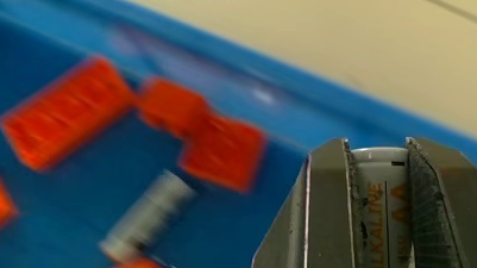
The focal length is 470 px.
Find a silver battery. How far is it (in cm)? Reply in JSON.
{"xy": [139, 228], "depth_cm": 21.5}
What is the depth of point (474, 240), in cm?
6.4
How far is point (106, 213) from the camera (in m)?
0.221
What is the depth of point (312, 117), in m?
0.198
